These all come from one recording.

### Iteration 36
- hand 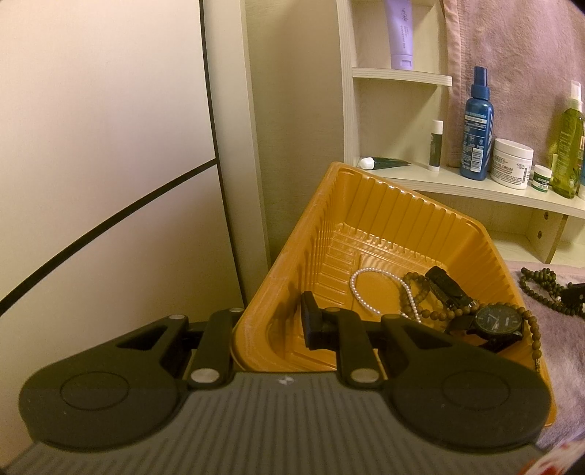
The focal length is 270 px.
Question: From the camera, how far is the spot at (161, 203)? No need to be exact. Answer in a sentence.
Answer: Measured from the camera, the spot at (161, 203) is 33 cm away.

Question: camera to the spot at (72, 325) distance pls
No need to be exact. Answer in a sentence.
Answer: The range from the camera to the spot at (72, 325) is 21 cm.

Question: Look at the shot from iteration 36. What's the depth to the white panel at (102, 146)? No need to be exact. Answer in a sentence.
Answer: From where the picture was taken, the white panel at (102, 146) is about 23 cm away.


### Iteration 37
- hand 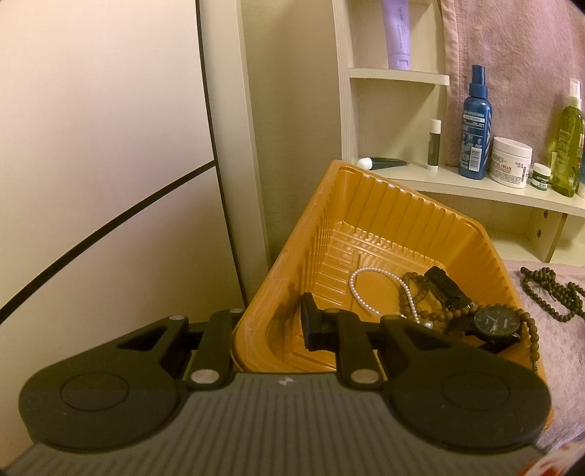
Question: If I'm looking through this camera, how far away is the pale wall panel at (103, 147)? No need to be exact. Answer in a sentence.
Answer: The range from the camera to the pale wall panel at (103, 147) is 23 cm.


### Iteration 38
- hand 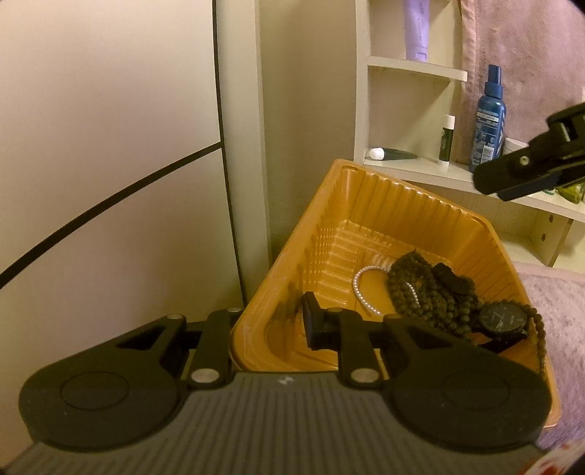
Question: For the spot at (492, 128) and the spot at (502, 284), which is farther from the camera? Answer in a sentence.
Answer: Between the spot at (492, 128) and the spot at (502, 284), the more distant from the lens is the spot at (492, 128).

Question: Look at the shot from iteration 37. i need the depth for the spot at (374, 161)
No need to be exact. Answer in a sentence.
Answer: The depth of the spot at (374, 161) is 34 cm.

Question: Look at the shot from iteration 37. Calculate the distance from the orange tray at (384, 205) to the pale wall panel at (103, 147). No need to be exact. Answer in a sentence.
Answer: The distance from the orange tray at (384, 205) to the pale wall panel at (103, 147) is 32 cm.

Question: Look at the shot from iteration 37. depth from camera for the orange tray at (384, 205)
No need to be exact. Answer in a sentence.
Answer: The distance between the lens and the orange tray at (384, 205) is 30 cm.

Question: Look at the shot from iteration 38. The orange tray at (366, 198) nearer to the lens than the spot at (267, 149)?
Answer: Yes.

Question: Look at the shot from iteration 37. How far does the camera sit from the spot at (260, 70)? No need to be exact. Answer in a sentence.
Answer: The spot at (260, 70) is at a depth of 38 cm.

